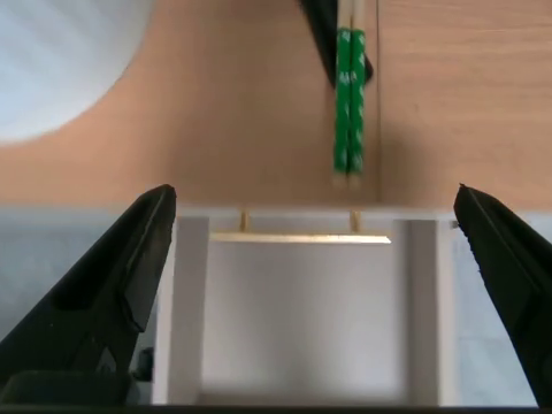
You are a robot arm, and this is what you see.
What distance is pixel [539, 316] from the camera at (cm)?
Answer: 8.2 cm
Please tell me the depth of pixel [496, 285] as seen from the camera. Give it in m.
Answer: 0.099 m
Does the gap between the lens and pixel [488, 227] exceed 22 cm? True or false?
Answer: false
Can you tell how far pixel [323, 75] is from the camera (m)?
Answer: 0.200 m
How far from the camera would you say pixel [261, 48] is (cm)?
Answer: 20.5 cm
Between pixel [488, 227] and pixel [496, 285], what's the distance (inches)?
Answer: 0.6 in
